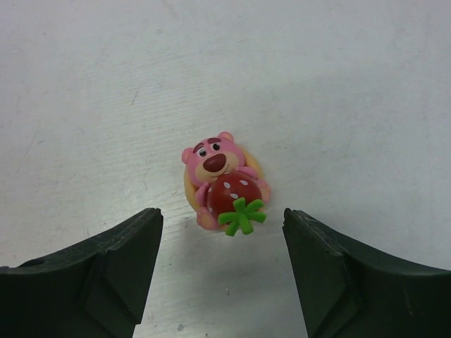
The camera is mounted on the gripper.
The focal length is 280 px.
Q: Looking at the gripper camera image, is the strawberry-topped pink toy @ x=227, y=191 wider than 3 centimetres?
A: yes
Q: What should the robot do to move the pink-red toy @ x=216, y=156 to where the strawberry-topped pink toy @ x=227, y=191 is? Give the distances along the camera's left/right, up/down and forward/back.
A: 0.6 centimetres right, 1.9 centimetres down, 2.0 centimetres back
